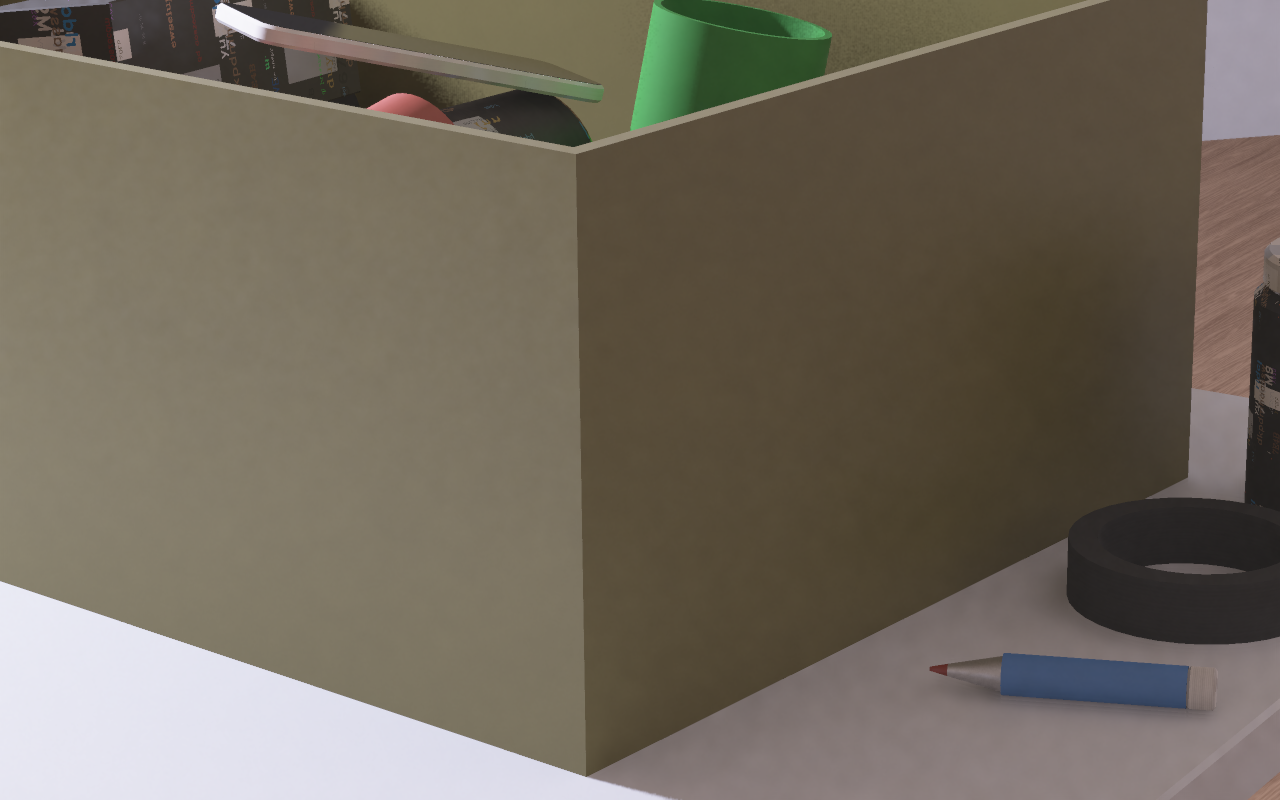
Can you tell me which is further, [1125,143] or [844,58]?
[844,58]

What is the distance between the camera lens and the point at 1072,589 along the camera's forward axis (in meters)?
1.309

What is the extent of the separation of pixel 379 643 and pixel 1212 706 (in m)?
0.299

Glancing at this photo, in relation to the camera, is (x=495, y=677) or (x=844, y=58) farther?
(x=844, y=58)

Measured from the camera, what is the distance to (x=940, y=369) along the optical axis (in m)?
1.287

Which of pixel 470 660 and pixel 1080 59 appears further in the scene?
pixel 1080 59

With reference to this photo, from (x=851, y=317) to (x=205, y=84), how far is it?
248mm

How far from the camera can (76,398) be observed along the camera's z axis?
4.233 ft

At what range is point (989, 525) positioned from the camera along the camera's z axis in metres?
1.336

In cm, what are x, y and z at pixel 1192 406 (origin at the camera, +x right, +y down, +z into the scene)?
(25.4, 0.3, 154.9)

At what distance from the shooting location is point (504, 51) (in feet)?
5.386

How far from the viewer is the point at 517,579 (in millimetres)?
1160

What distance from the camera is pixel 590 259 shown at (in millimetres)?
1111

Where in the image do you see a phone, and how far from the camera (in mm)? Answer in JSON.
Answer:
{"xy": [407, 52], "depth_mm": 1419}

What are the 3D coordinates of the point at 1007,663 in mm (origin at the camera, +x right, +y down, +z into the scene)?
(133, 95, 1220)

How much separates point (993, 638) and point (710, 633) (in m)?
0.134

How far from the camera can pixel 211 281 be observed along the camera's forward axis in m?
1.224

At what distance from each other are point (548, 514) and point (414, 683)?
0.335 feet
